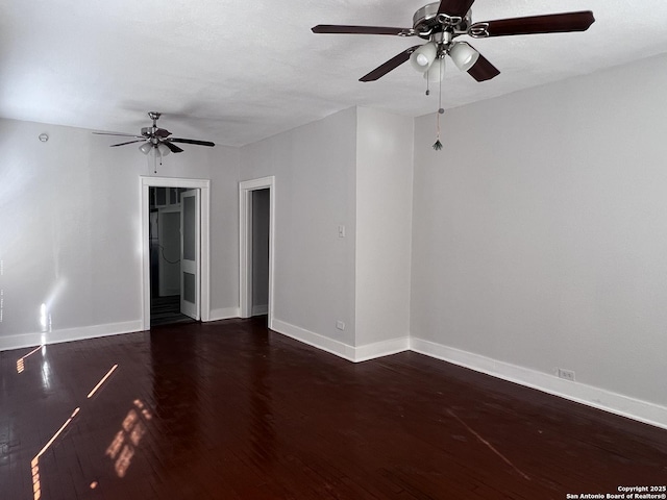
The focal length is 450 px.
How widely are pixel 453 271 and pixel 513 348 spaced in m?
0.95

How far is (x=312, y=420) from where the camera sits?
3273mm

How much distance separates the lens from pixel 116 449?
283cm

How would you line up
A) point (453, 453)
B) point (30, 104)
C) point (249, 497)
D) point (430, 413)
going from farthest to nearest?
point (30, 104) → point (430, 413) → point (453, 453) → point (249, 497)

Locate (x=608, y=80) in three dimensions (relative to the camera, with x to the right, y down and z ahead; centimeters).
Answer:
(210, -129, 340)

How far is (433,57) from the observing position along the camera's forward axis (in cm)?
222

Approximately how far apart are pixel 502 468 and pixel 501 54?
2.71 meters

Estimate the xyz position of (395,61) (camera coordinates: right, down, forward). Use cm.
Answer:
(34, -102, 242)

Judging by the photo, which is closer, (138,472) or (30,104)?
(138,472)

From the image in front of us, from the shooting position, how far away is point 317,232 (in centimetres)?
513

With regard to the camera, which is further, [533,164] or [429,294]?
[429,294]

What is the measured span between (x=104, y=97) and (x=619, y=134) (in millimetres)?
4390

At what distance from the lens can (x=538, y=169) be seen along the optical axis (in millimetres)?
3854

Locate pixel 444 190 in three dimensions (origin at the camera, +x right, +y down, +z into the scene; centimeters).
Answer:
(116, -63, 466)

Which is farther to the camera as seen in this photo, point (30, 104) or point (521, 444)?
point (30, 104)

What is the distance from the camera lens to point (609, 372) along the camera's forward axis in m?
3.43

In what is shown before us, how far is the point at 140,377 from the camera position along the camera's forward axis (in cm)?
418

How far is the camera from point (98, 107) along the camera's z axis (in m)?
4.52

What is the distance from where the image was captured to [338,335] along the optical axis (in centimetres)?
487

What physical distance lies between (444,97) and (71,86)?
3.32 metres

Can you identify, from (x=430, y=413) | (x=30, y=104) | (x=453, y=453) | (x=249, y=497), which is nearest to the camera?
(x=249, y=497)

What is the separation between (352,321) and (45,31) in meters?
3.45

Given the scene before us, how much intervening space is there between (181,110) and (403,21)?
2791 mm
